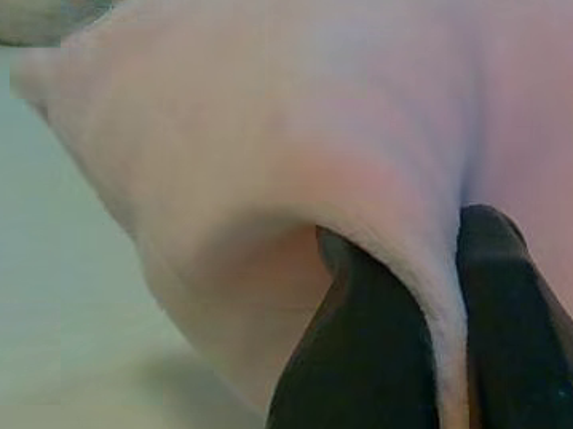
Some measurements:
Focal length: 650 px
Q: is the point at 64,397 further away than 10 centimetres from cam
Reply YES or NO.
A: YES.
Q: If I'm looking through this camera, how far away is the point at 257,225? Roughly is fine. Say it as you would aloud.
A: Nine centimetres.
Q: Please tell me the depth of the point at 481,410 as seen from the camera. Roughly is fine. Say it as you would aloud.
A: Six centimetres.
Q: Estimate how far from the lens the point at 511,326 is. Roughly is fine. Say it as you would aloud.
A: Six centimetres.
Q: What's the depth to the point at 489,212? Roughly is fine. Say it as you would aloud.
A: Eight centimetres.
